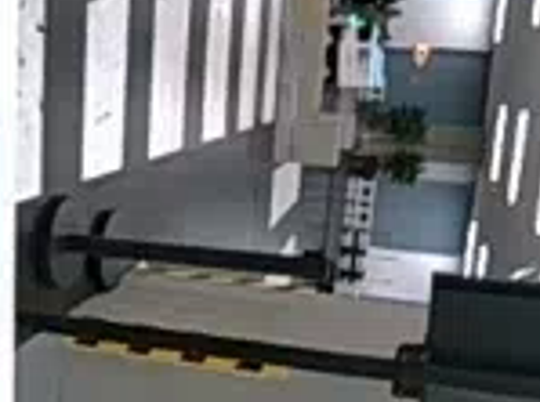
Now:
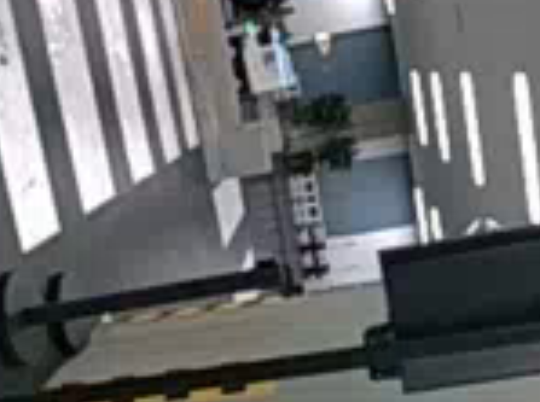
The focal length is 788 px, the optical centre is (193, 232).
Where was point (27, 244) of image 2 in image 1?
[88, 173]
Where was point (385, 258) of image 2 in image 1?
[437, 281]
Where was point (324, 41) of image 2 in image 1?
[422, 52]
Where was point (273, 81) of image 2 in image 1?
[361, 79]
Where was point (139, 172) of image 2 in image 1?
[210, 132]
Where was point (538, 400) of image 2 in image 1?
out of view
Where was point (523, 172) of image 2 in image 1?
out of view
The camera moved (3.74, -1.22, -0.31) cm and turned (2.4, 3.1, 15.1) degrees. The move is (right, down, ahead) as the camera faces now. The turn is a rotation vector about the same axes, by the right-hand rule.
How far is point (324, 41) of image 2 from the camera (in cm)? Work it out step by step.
In image 1: (422, 52)
Lens distortion: small
Without the rotation = (422, 52) rotated by (-2.4, -3.1, -15.1) degrees = (326, 42)
Parallax in x = 326 - 324 = 2 px, too small to triangulate
Depth: about 1288.3 cm
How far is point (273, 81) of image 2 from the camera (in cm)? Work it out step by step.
In image 1: (361, 79)
Lens distortion: small
Without the rotation = (361, 79) rotated by (-2.4, -3.1, -15.1) degrees = (276, 82)
Parallax in x = 276 - 273 = 3 px, too small to triangulate
Depth: about 984.9 cm
